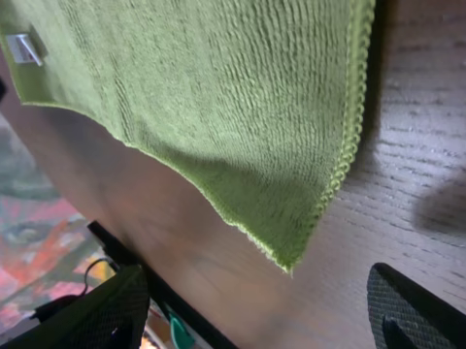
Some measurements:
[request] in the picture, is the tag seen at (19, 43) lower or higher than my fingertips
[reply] Higher.
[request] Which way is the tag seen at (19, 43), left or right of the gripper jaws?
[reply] Left.
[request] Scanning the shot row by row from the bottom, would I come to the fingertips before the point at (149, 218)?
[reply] Yes.
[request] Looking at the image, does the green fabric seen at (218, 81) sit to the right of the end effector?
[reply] No.
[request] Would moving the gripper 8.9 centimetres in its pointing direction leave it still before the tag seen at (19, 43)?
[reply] Yes.
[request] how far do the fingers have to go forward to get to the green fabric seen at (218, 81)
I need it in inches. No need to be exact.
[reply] About 2 inches.
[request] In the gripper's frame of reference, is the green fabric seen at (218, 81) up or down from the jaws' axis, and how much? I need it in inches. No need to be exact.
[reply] Up 2 inches.
